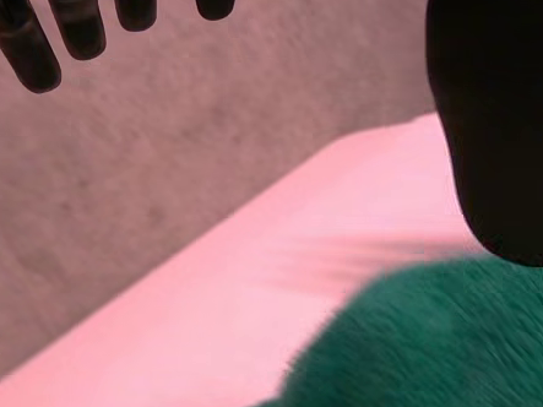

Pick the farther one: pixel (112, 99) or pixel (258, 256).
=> Pixel (112, 99) is the farther one.
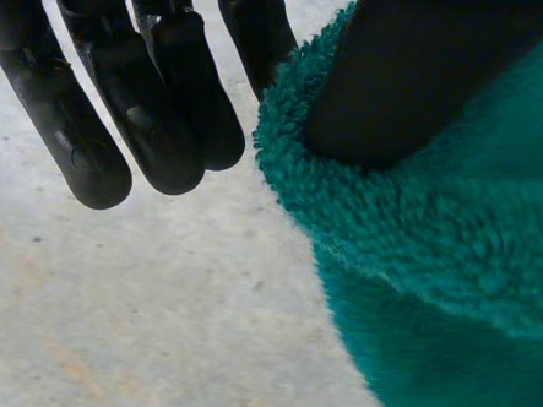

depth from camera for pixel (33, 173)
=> The camera is 612 mm from pixel (33, 173).
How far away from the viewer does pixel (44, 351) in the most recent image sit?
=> It's 544 mm away.
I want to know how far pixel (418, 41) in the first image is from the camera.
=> It's 1177 mm away.
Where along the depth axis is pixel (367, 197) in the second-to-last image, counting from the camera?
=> That's 614 mm.
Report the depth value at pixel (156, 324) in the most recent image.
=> Roughly 546 mm from the viewpoint.
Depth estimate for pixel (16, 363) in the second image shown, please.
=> That's 542 mm.
